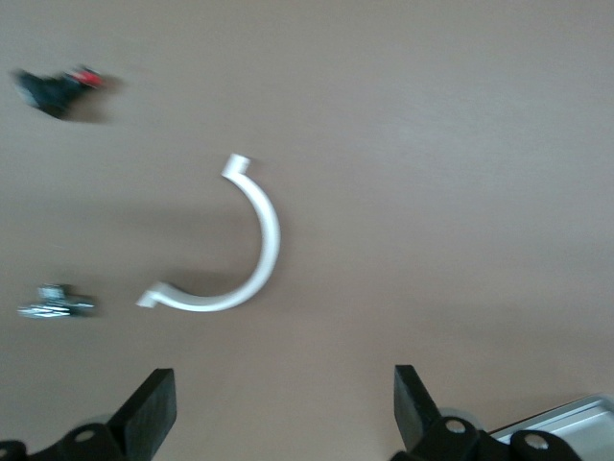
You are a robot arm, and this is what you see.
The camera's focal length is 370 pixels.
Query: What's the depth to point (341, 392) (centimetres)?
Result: The depth is 44.2cm.
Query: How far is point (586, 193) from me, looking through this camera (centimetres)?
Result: Depth: 40.3cm.
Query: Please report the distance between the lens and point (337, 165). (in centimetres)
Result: The depth is 39.5cm.
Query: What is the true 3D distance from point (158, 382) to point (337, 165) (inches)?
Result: The distance is about 11.9in.
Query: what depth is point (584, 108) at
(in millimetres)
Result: It's about 387mm away.
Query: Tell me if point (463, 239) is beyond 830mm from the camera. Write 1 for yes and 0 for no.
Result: 0
